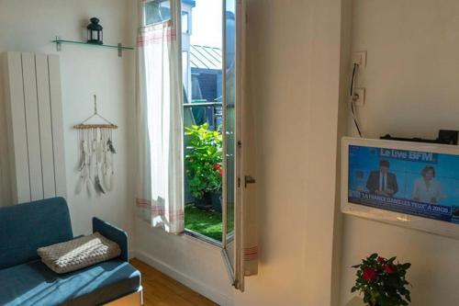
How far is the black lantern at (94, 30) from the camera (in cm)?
319.9
